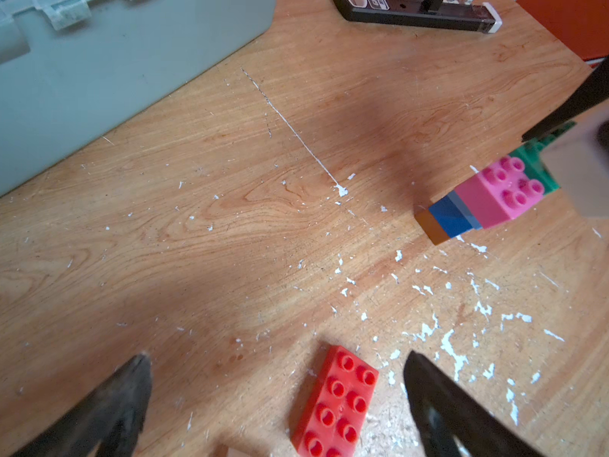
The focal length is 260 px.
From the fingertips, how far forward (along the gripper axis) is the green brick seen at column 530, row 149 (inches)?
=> about 4.5 in
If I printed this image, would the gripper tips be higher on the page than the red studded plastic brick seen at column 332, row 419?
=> yes
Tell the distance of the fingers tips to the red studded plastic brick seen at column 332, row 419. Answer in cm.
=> about 9.9 cm
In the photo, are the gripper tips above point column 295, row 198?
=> no
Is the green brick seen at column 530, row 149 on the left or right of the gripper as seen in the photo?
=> right
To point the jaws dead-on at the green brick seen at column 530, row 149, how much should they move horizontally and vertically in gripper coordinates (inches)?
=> 6.9 in to the right and 1.9 in up
